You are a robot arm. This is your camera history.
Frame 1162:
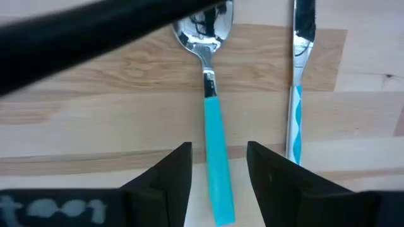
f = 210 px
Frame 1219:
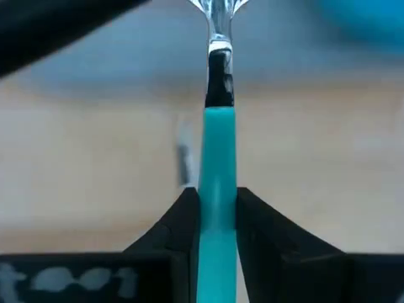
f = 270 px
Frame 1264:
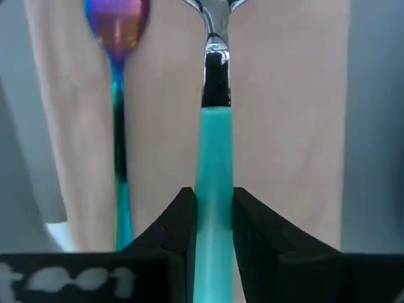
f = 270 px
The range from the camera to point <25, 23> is 0.119 metres.
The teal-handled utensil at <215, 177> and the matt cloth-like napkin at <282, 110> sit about 0.061 metres from each other.
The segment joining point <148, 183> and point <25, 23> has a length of 0.093 metres.
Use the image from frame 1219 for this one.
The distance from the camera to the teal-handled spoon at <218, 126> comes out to 0.097 metres.
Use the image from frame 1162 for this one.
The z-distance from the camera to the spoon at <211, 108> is 0.152 metres.
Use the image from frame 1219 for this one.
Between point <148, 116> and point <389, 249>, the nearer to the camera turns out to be point <148, 116>.
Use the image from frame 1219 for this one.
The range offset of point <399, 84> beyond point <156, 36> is 0.032 metres.
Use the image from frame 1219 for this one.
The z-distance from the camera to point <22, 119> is 0.193 metres.
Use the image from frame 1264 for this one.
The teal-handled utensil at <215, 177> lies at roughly 0.093 metres from the camera.
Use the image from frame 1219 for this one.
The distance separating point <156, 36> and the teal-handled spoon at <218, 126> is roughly 0.128 metres.
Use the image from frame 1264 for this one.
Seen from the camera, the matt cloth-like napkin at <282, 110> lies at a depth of 0.134 metres.
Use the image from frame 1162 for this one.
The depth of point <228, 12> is 0.135 metres.
